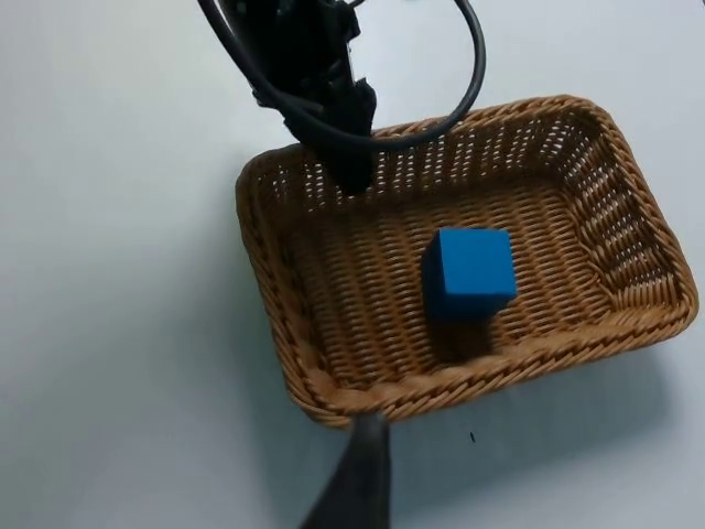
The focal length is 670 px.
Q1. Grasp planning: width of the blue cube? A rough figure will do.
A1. 7 cm

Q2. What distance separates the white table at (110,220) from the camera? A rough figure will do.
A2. 48 cm

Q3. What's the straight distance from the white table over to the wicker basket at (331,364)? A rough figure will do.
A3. 19 cm

